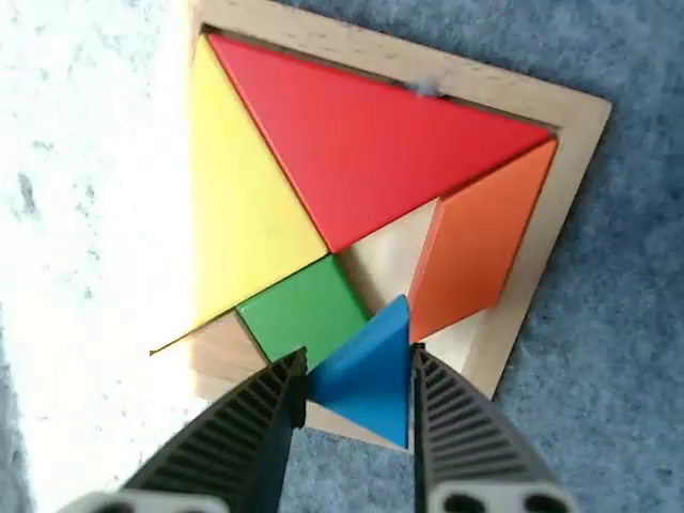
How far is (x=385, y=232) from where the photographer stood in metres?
0.150

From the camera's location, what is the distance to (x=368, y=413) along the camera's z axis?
119 mm

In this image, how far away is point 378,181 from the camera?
0.137m

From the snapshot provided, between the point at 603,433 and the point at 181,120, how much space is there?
17.7 cm

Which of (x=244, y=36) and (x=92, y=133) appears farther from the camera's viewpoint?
(x=92, y=133)

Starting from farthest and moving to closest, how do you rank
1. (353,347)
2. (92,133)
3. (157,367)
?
(157,367) → (92,133) → (353,347)

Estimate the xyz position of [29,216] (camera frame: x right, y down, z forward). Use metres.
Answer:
(-0.104, -0.013, 0.161)

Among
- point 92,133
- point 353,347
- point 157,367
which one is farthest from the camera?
point 157,367

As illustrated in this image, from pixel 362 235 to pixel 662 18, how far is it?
97 millimetres

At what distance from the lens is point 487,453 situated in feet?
0.266

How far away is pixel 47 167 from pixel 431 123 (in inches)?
4.73

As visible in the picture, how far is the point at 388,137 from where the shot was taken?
132 millimetres

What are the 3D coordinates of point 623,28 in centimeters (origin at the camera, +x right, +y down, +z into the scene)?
(7.3, -5.9, 12.6)

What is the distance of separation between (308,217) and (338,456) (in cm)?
10.1

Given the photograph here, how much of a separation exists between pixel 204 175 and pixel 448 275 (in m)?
0.079

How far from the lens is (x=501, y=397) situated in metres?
0.172

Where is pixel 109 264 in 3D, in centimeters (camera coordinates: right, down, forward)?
(-7.9, 0.3, 16.5)

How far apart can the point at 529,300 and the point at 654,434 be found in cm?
7.5

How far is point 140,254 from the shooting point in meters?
0.160

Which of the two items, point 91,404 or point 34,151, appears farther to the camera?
point 91,404

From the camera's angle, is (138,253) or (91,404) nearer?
(138,253)

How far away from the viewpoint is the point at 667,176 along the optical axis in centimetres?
13.9

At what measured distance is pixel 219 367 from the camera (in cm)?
17.0
